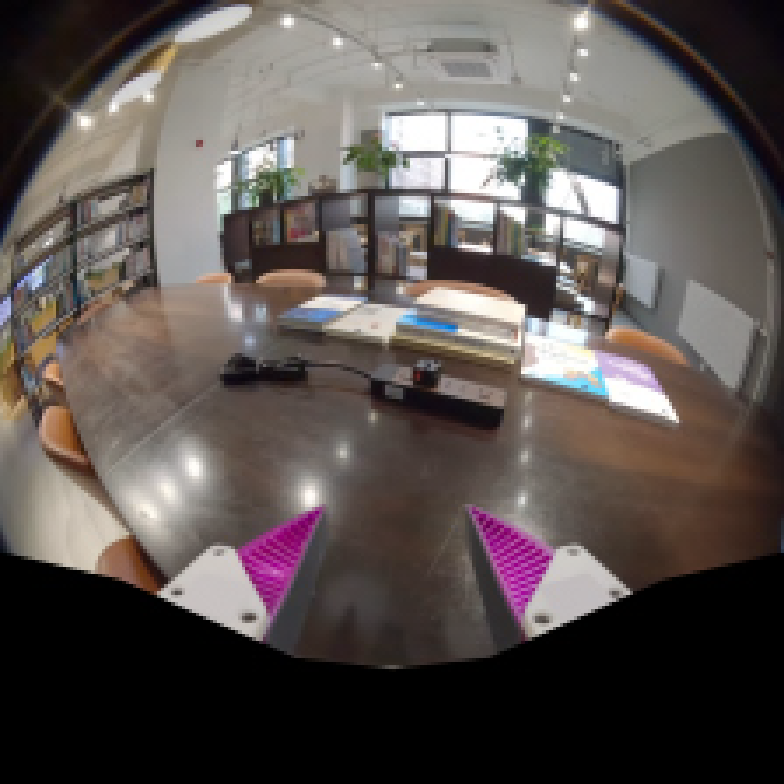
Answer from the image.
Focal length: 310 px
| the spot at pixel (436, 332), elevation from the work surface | 4.4 cm |
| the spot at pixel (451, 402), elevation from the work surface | 2.0 cm |
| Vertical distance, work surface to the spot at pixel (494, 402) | 3.3 cm |
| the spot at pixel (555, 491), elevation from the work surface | 0.0 cm |
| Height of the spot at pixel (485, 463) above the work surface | 0.0 cm |
